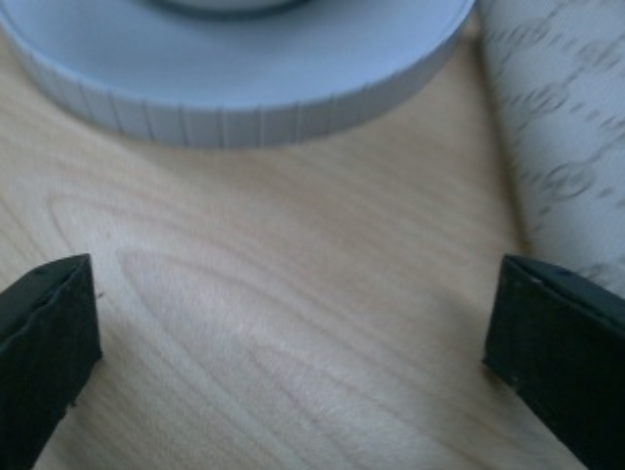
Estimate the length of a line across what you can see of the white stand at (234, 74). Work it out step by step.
Real span: about 12.2 cm
Opposite edges: (29, 74), (434, 74)
Span in pixels = 434 - 29 = 405 px
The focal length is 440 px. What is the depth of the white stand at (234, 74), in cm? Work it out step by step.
Distance from the camera = focal length * real span / span in pixels = 440 * 12.2 / 405 = 13.3 cm
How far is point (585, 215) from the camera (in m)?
0.091
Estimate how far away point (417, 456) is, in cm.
9.0
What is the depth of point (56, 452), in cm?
9.0
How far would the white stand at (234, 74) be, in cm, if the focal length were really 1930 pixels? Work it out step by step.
Distance from the camera = focal length * real span / span in pixels = 1930 * 12.2 / 405 = 58.1 cm
